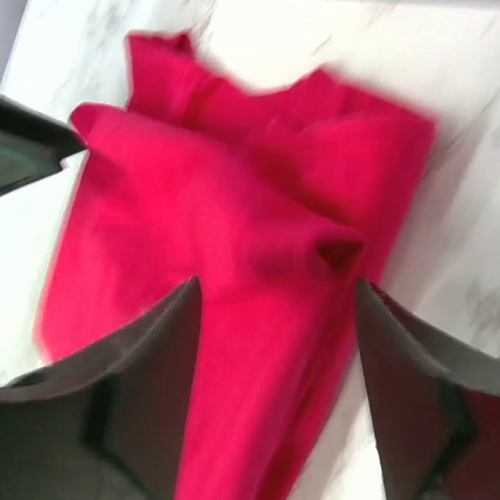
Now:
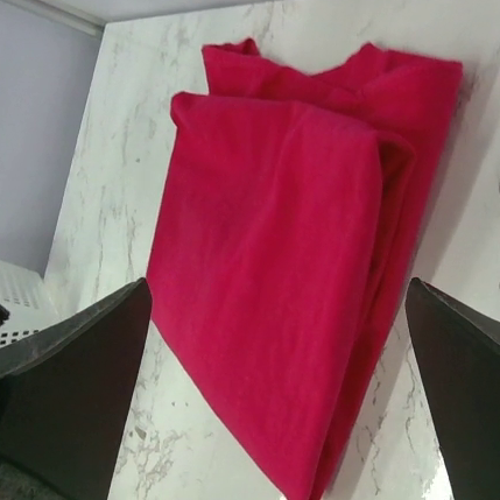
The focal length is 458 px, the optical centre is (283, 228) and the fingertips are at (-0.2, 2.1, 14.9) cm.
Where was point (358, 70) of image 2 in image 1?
[307, 100]
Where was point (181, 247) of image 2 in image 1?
[79, 283]
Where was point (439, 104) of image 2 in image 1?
[405, 173]
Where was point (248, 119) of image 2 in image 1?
[164, 150]
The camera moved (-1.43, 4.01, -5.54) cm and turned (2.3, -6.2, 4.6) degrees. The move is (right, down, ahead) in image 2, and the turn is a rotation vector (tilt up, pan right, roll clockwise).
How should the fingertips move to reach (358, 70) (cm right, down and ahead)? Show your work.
Match in image 1: (307, 100)
Lens distortion: small
Corrected for the turn = (307, 100) rotated by (-2.3, 6.2, -4.6) degrees = (347, 115)
Shift in y = 115 - 70 = 45 px
Pixels from centre = 115 - 228 = -113 px
Depth = (focal length · move down - pixels from centre · move ahead) / shift = (458 · 4.01 - (-113) · (-5.54)) / 45 = (1836.58 - 626.02) / 45 = 1210.56 / 45 = 26.9 cm
Right of the camera = (x - centre x) · depth / focal length = (358 - 283) · 26.9 / 458 = 4.4 cm
Down from the camera = (y - centre y) · depth / focal length = (70 - 228) · 26.9 / 458 = -9.3 cm
From the fingertips = (right, down, depth) - fingertips = (4.4, -9.3, 26.9) - (-0.2, 2.1, 14.9) = (4.6, -11.4, 12.0) cm
Is that point where the fingertips would close? no
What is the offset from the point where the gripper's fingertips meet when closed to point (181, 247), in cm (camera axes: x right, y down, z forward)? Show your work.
Match in image 1: (79, 283)
Lens distortion: small
Corrected for the turn = (79, 283) rotated by (-2.3, 6.2, -4.6) degrees = (140, 313)
Shift in y = 313 - 247 = 66 px
Pixels from centre = 313 - 228 = 85 px
Depth = (focal length · move down - pixels from centre · move ahead) / shift = (458 · 4.01 - 85 · (-5.54)) / 66 = (1836.58 - (-470.9)) / 66 = 2307.48 / 66 = 35.0 cm
Right of the camera = (x - centre x) · depth / focal length = (181 - 283) · 35.0 / 458 = -7.8 cm
Down from the camera = (y - centre y) · depth / focal length = (247 - 228) · 35.0 / 458 = 1.5 cm
From the fingertips = (right, down, depth) - fingertips = (-7.8, 1.5, 35.0) - (-0.2, 2.1, 14.9) = (-7.6, -0.6, 20.1) cm
Is that point where the fingertips would close? no
